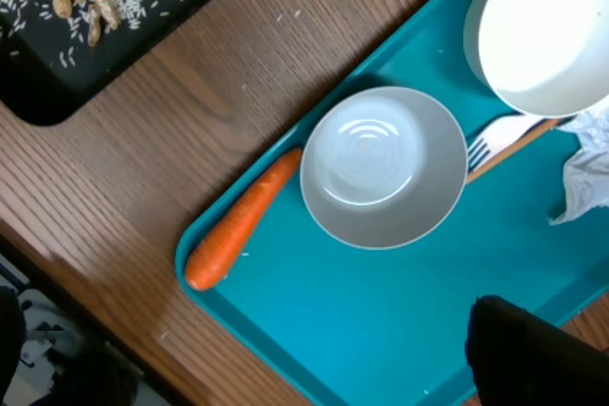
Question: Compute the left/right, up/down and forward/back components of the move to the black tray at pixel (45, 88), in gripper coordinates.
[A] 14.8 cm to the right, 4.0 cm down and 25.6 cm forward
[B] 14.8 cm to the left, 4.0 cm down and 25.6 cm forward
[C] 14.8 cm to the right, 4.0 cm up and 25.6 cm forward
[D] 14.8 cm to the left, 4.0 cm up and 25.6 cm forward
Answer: [B]

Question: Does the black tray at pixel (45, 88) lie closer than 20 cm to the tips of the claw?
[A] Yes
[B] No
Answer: [B]

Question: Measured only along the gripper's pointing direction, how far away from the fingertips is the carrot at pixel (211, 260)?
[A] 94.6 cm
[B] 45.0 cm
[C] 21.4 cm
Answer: [C]

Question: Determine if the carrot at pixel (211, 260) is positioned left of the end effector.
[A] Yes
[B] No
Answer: [A]

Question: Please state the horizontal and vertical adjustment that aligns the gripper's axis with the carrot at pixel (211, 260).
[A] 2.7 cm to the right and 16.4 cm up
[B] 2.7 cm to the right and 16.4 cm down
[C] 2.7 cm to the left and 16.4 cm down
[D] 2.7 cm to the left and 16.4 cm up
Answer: [C]

